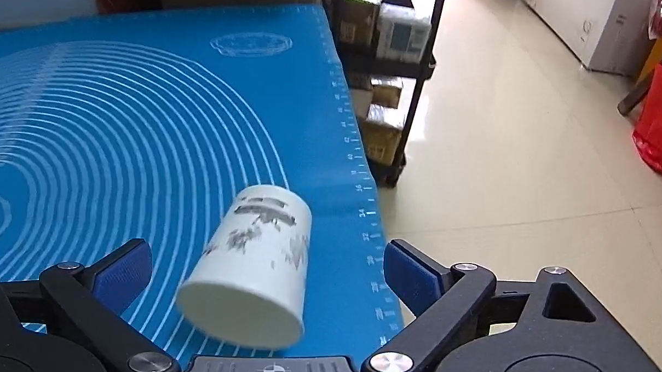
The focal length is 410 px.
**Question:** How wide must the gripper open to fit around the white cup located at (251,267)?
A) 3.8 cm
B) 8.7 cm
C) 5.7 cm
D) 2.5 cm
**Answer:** C)

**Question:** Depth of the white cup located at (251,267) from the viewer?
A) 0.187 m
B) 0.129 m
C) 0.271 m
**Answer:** A)

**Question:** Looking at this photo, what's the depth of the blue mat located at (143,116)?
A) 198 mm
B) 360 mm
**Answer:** B)

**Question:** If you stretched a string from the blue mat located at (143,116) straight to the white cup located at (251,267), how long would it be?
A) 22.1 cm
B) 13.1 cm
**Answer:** A)

